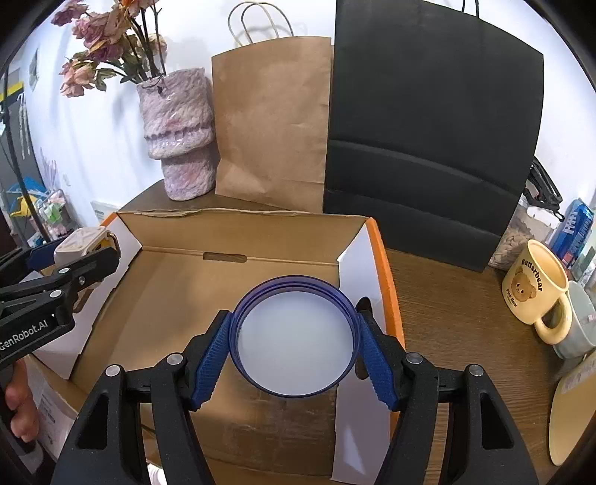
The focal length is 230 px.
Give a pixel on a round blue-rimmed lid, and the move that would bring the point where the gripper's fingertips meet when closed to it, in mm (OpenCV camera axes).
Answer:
(294, 342), offset (-1, 8, -21)

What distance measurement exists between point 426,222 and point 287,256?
175mm

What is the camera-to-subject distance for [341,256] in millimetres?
250

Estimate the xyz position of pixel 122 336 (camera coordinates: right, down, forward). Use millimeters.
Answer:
(-185, 89, 182)

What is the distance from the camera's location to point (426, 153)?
200 millimetres

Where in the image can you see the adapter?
(80,240)

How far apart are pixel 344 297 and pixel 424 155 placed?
0.19m

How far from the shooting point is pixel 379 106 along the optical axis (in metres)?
0.19

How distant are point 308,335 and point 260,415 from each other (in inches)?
3.75

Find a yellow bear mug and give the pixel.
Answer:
(536,290)

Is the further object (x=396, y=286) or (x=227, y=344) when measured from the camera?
(x=396, y=286)

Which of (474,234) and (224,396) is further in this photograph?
(474,234)

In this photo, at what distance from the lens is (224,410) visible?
14.4 cm

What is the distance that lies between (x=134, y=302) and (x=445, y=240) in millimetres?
390

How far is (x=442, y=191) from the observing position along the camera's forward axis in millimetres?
216

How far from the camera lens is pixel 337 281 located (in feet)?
0.80

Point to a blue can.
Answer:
(574,227)

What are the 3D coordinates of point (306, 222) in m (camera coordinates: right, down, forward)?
(0.011, -0.030, 0.226)

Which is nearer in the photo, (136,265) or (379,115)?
(379,115)

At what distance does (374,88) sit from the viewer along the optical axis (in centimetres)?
17.9

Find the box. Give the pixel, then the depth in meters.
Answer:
(383, 261), 0.167 meters

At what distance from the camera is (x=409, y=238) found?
0.879 feet
